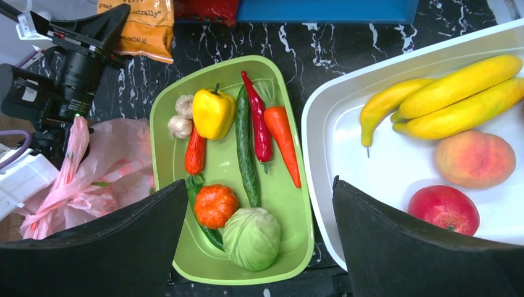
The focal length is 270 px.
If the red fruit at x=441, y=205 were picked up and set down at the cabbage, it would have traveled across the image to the left.
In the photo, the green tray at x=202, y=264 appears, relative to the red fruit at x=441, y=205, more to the left.
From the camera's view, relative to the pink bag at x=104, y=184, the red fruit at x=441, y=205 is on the right.
